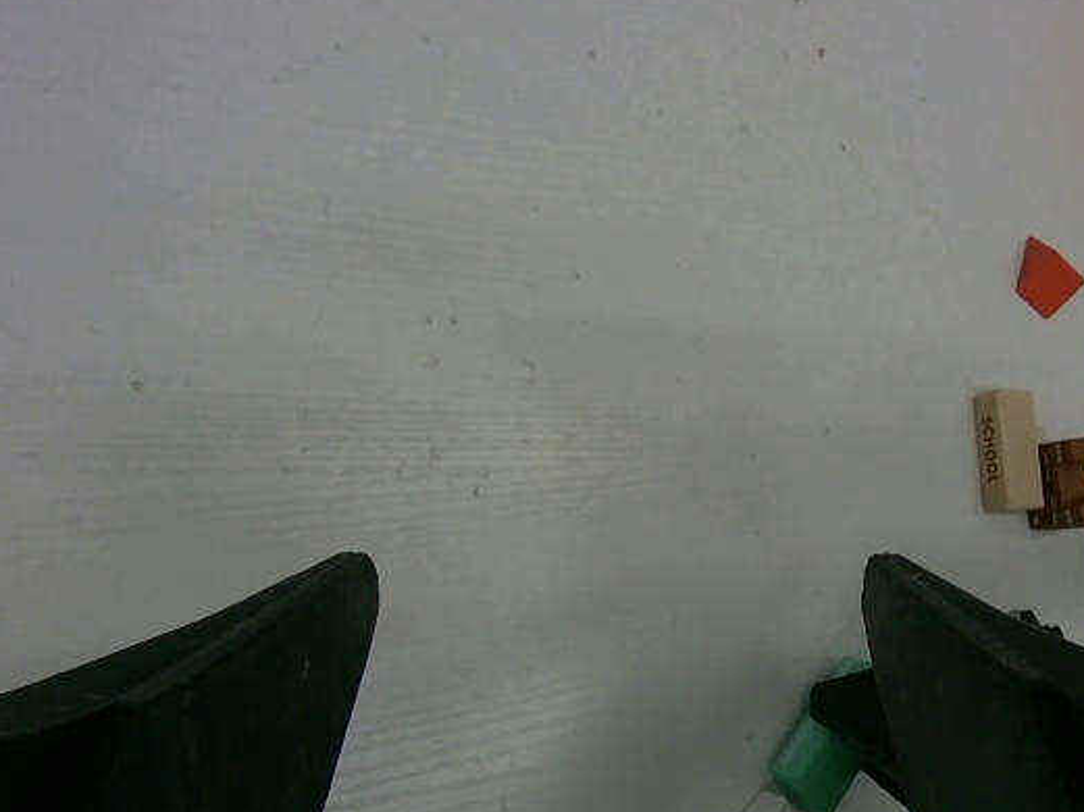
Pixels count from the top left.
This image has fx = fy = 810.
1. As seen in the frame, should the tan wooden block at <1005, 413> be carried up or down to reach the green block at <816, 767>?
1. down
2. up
1. down
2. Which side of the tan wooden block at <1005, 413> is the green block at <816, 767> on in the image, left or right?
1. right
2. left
2. left
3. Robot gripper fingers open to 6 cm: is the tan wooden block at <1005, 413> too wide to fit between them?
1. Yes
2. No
2. No
